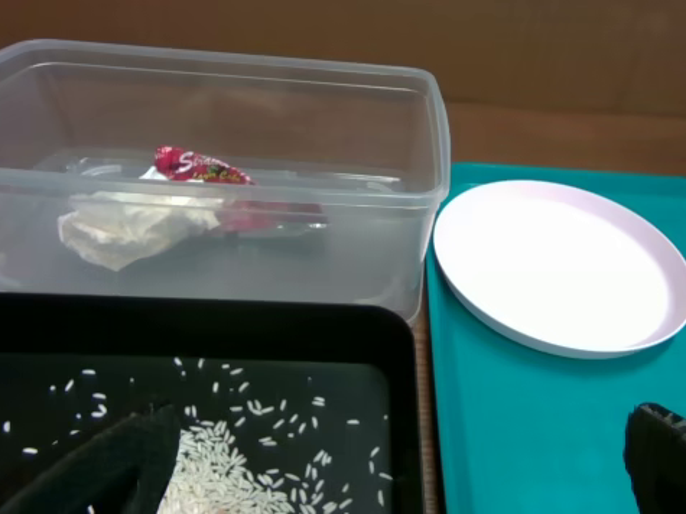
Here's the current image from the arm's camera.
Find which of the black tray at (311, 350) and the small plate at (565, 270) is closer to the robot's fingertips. The black tray
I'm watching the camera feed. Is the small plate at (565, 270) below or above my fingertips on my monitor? Above
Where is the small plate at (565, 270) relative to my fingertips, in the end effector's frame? Right 12.0 cm, then down 9.2 cm, then forward 24.0 cm
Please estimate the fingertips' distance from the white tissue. 23.5 cm
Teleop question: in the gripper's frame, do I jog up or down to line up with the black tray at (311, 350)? Down
